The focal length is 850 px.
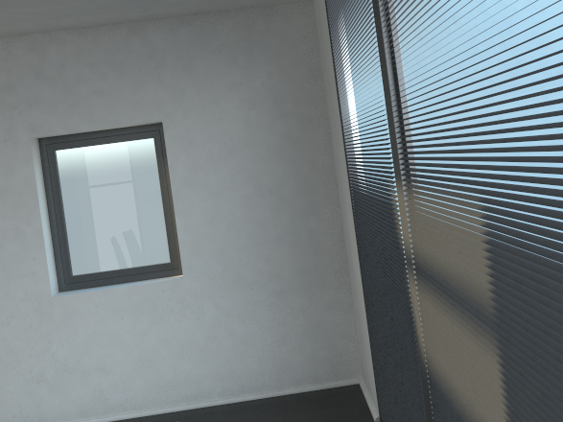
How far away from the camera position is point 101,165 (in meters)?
6.13

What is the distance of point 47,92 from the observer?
5881 millimetres

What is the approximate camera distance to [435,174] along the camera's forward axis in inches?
98.7

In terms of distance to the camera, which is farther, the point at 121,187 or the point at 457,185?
the point at 121,187

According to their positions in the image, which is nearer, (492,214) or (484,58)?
(484,58)

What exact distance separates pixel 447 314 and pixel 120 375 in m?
3.95

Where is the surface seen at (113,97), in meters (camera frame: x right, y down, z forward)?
(-1.15, -0.78, 5.89)

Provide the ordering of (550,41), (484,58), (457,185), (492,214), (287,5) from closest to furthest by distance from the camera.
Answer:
1. (550,41)
2. (484,58)
3. (492,214)
4. (457,185)
5. (287,5)

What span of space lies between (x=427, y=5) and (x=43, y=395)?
4.61 meters

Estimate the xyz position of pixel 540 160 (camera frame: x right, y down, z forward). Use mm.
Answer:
(440, -85, 1422)

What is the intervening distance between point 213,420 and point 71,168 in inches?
79.7

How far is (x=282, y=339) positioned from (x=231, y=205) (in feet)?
3.30

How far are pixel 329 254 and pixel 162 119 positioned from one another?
149 cm

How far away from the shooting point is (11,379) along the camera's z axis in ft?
19.7

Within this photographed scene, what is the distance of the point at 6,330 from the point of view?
19.6 feet

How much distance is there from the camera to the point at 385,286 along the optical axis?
12.8ft

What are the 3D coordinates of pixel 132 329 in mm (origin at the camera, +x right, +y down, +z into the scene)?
(-1022, 813, 5996)

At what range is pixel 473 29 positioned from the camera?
6.06 ft

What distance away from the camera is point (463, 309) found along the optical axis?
2.26 meters

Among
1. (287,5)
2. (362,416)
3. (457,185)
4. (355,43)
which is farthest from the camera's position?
(287,5)

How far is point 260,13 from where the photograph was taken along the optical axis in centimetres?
587

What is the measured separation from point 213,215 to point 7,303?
1.52 m

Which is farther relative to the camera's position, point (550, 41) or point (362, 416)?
point (362, 416)
